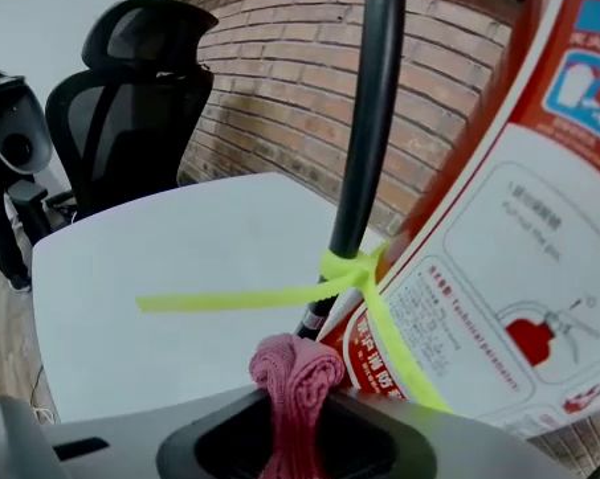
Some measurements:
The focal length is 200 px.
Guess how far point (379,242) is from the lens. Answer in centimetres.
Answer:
44.4 cm
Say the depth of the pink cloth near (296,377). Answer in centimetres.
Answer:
7.9 cm
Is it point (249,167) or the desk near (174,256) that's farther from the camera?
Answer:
Point (249,167)
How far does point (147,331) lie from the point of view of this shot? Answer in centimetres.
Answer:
16.3 cm
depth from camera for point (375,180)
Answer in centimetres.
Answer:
7.1 cm
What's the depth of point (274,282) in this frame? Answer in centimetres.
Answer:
26.2 cm
